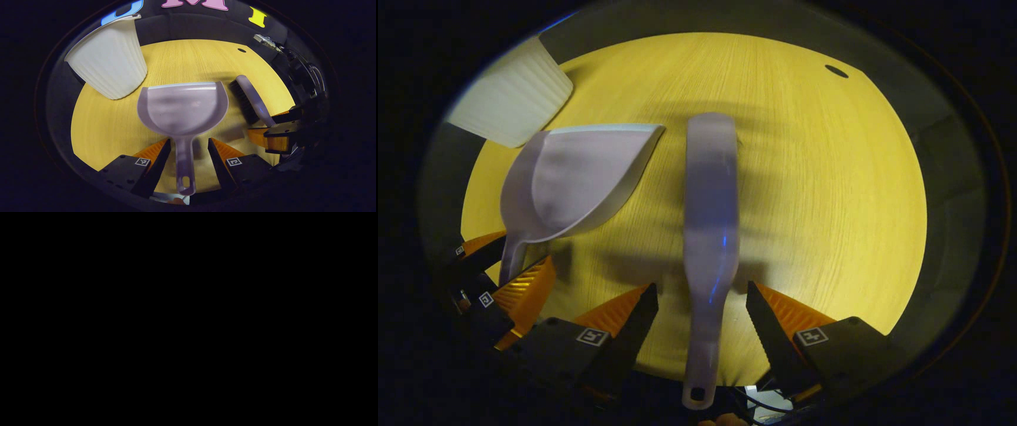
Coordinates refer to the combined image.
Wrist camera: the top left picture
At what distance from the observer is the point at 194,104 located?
0.579 feet

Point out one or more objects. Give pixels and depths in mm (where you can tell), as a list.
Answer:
- wooden desktop (108, 129)
- white ribbed garbage bin (110, 58)
- dustpan (182, 107): 175 mm

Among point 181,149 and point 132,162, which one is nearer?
point 132,162

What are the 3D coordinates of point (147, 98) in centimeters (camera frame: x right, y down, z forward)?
(-8.1, -2.0, 17.6)

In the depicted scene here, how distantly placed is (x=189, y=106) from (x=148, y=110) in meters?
0.079

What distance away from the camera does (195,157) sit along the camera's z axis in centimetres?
14.0

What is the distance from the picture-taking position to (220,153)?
88 millimetres

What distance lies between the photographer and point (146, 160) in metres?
0.070

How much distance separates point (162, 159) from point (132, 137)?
0.100 meters

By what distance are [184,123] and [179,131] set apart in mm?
20

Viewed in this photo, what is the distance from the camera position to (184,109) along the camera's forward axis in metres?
0.174

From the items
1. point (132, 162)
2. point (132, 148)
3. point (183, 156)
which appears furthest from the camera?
point (132, 148)

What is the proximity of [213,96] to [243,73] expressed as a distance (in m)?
0.152

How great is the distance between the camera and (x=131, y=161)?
0.063 metres

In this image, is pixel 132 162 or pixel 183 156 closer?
pixel 132 162

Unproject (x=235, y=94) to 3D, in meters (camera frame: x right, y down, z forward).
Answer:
(0.107, -0.032, 0.193)

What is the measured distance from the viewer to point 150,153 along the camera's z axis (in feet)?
0.294

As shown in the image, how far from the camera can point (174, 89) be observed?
178 mm
